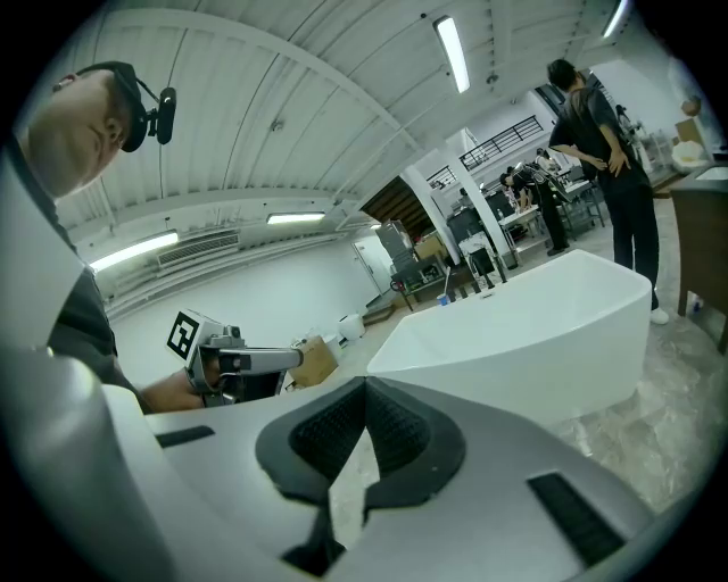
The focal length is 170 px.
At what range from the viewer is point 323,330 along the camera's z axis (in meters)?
3.76

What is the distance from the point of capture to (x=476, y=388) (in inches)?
24.77

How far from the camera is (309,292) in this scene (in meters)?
3.86

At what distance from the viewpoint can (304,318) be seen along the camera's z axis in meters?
3.55

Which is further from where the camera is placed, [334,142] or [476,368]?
[334,142]

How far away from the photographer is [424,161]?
6319mm

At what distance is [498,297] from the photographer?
3.145ft

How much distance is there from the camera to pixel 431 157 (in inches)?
240.47

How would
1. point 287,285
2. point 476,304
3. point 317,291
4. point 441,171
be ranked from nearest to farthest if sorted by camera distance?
1. point 476,304
2. point 287,285
3. point 317,291
4. point 441,171

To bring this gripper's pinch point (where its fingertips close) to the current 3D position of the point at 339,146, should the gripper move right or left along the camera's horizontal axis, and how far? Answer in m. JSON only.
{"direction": "left", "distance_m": 0.388}

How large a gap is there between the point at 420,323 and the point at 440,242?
2.33m

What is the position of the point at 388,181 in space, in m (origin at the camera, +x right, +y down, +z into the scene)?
(0.422, -2.307, 3.171)

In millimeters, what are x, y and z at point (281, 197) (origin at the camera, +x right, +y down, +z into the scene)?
(-1244, -1383, 2141)

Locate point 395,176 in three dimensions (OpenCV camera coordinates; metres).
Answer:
(0.556, -2.374, 3.096)

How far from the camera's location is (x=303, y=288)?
3774 mm

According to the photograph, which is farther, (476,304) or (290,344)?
(290,344)

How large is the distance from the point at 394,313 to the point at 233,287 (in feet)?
11.33

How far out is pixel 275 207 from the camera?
2494mm

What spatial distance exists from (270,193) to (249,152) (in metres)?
0.71

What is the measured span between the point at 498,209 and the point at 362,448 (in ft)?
12.17

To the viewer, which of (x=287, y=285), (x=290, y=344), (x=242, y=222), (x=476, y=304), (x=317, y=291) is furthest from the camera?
(x=317, y=291)

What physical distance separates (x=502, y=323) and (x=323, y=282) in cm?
382.3

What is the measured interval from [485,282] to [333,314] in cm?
324.3

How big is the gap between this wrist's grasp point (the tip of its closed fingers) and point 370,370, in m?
0.98

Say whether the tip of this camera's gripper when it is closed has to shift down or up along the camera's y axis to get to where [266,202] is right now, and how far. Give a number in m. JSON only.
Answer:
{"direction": "up", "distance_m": 1.446}

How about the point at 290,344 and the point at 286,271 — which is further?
the point at 286,271

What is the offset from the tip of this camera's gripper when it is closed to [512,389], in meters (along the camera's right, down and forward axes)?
(0.614, 0.352, 0.433)
